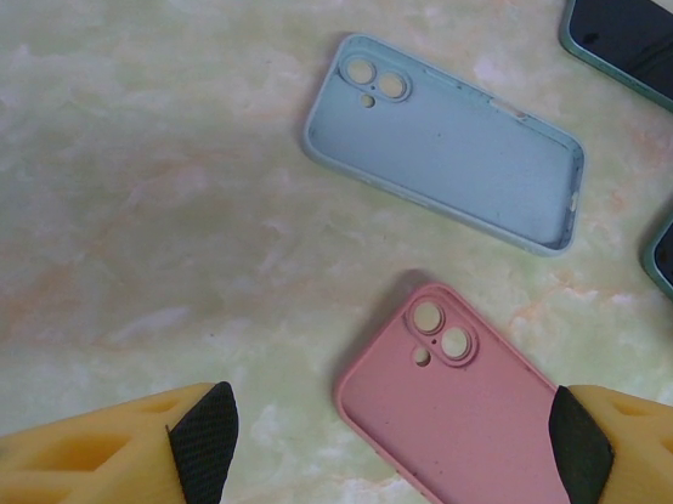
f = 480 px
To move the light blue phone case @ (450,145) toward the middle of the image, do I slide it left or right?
left
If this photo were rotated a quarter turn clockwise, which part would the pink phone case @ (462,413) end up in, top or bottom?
bottom
